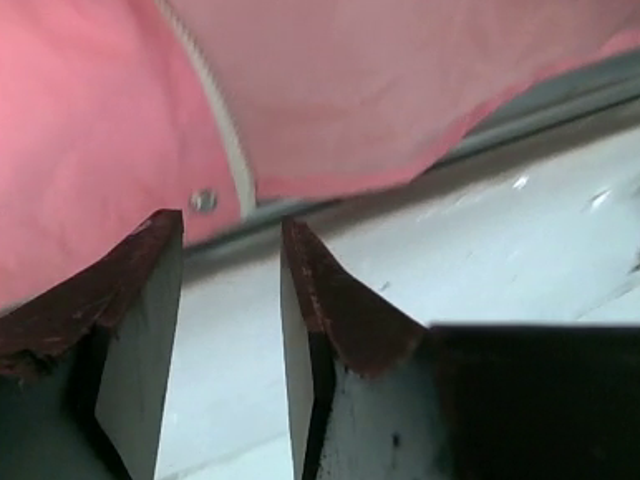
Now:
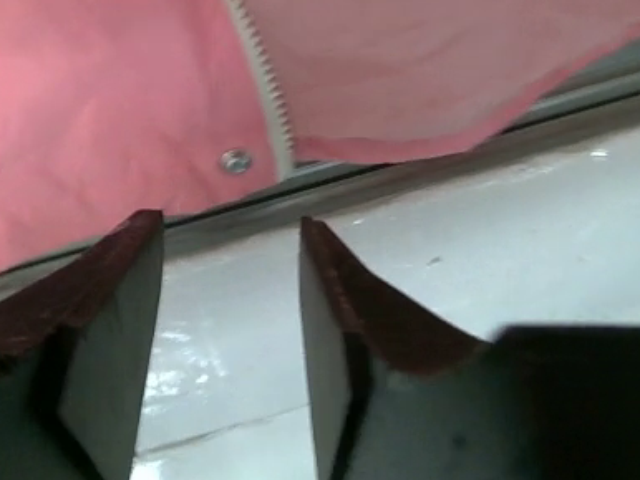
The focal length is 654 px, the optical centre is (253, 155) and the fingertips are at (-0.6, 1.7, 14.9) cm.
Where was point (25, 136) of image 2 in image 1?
[12, 188]
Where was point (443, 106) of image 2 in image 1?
[384, 143]
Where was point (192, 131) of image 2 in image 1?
[164, 176]
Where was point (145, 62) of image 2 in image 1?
[122, 115]
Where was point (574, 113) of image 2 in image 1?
[499, 146]
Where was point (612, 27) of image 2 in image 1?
[521, 70]
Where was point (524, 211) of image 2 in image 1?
[462, 236]
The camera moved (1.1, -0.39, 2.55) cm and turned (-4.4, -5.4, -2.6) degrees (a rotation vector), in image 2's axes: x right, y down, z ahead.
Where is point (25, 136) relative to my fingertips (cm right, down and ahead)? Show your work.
In image 1: (12, 188)
Lens distortion: small
Corrected for the turn = (12, 188) rotated by (4.4, 5.4, 2.6) degrees = (80, 128)
Parallax in x = 80 - 25 = 55 px
Pixels from centre = 80 - 253 = -173 px
Depth = (focal length * move right - pixels from centre * move ahead) / parallax = (654 * 1.1 - (-173) * 2.55) / 55 = (719.4 - (-441.15)) / 55 = 1160.55 / 55 = 21.1 cm
Right of the camera = (x - centre x) * depth / focal length = (25 - 253) * 21.1 / 654 = -7.4 cm
Down from the camera = (y - centre y) * depth / focal length = (136 - 155) * 21.1 / 654 = -0.6 cm
From the fingertips = (right, down, depth) - fingertips = (-7.4, -0.6, 21.1) - (-0.6, 1.7, 14.9) = (-6.8, -2.3, 6.2) cm
Is that point where the fingertips would close? no
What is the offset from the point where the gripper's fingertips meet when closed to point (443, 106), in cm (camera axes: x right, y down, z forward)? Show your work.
In image 1: (384, 143)
Lens distortion: small, but there's too little parallax to triangulate reliably
Depth by eye ~ 24.2 cm
Right of the camera = (x - centre x) * depth / focal length = (443 - 253) * 24.2 / 654 = 7.0 cm
Down from the camera = (y - centre y) * depth / focal length = (106 - 155) * 24.2 / 654 = -1.8 cm
From the fingertips = (right, down, depth) - fingertips = (7.0, -1.8, 24.2) - (-0.6, 1.7, 14.9) = (7.6, -3.5, 9.3) cm
Is that point where the fingertips would close? no
